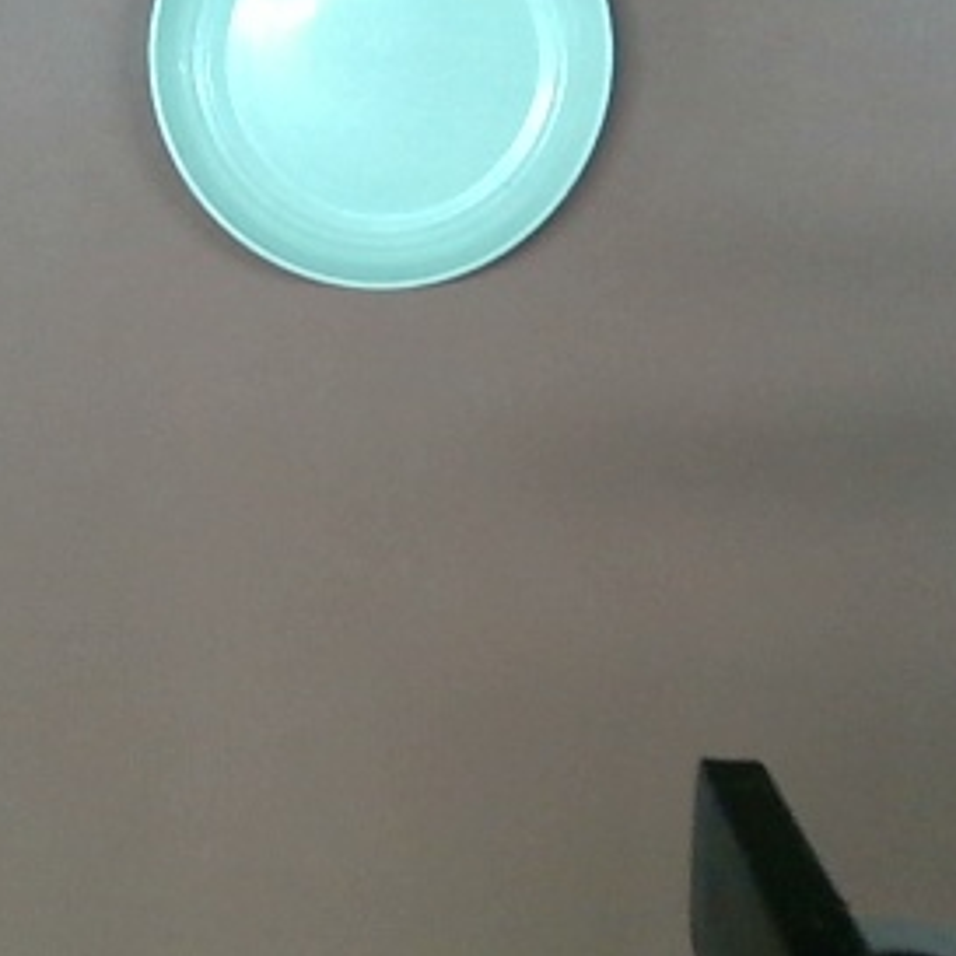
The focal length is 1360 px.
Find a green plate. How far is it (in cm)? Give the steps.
Position in the image: (379, 54)
Edges: (148, 54), (614, 54)
Size in the image = 614 - 148 = 466 px
Physical size ≈ 20.1 cm
Distance = focal length * physical size / size in the image = 1360 * 20.1 / 466 = 58.7 cm
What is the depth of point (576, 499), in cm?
64.1
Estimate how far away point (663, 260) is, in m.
0.621
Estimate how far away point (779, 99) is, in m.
0.608
